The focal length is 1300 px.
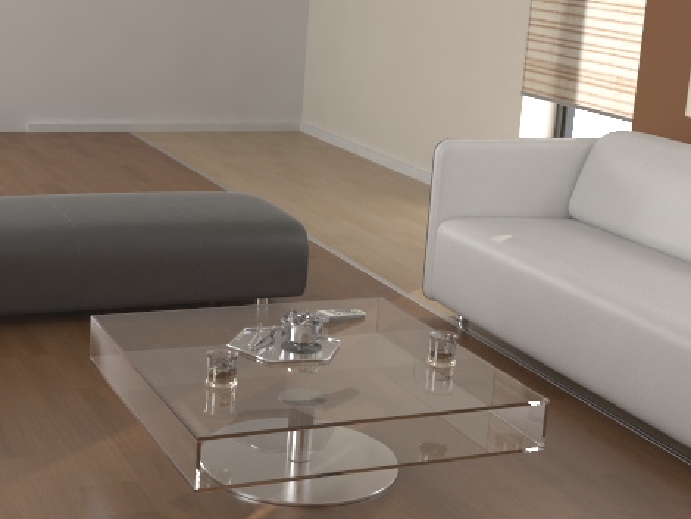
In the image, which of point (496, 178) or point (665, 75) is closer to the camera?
point (496, 178)

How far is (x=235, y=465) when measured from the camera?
2.97 metres

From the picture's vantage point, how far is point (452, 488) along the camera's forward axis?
11.1ft

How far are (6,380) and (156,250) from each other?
2.59 ft

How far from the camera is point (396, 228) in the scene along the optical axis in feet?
20.5

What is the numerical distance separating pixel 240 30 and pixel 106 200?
4.08 meters

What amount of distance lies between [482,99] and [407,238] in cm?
119

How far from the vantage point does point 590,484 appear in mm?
3466

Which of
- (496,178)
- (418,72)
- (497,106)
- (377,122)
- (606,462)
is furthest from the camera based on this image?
(377,122)

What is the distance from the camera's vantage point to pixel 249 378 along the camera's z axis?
318 centimetres

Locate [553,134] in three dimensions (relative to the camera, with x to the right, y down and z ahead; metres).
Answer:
(1.06, -0.64, 6.66)

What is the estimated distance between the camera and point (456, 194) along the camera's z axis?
477cm

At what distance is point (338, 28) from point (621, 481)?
17.7 feet

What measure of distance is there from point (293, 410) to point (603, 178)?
222 cm

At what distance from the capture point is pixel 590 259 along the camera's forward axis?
4.28 meters

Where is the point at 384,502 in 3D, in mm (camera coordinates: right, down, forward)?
(96, 601, 3266)

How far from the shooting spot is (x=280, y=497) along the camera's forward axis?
3.22m

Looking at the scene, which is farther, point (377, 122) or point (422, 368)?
point (377, 122)

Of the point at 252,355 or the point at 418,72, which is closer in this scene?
the point at 252,355

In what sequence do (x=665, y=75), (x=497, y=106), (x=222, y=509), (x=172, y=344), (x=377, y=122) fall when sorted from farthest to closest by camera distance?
(x=377, y=122) > (x=497, y=106) > (x=665, y=75) > (x=172, y=344) > (x=222, y=509)

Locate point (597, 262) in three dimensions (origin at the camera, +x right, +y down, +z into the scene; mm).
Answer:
(815, 8, 4247)

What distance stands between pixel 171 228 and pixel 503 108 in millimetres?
2675

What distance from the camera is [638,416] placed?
3773 millimetres
